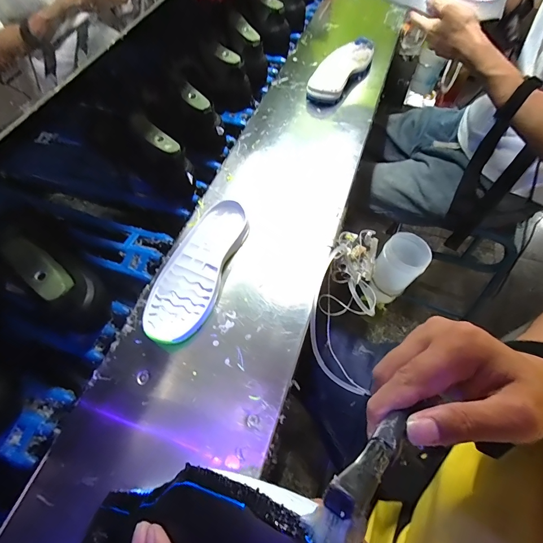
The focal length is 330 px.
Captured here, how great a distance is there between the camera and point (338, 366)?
49.2 centimetres

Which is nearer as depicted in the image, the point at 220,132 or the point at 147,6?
the point at 220,132

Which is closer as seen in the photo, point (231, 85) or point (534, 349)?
point (534, 349)

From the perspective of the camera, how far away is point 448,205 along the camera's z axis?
706 mm

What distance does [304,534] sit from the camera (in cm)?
14.0

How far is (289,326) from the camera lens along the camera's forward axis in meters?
0.444

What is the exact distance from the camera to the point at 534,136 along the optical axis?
501 mm

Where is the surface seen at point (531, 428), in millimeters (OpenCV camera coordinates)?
(144, 87, 181)

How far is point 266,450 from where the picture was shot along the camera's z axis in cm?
37.2

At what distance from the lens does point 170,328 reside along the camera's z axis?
440mm

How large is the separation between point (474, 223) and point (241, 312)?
0.591m

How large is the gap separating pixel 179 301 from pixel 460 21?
0.600m

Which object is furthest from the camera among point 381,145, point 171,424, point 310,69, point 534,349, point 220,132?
point 381,145

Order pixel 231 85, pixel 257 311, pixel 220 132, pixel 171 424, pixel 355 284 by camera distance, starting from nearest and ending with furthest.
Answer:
pixel 171 424 → pixel 257 311 → pixel 355 284 → pixel 220 132 → pixel 231 85

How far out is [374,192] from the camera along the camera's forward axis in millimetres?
765

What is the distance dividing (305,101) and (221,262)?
0.433 meters

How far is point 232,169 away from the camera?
606 millimetres

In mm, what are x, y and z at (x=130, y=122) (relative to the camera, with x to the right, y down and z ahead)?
(-235, -248, 544)

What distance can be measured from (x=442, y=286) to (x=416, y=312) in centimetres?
14.6

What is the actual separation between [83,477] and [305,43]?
984 mm

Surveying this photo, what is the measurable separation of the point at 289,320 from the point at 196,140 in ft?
1.480

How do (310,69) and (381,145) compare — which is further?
(381,145)

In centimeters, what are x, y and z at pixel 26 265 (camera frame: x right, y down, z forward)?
(-31.2, -0.8, 41.6)
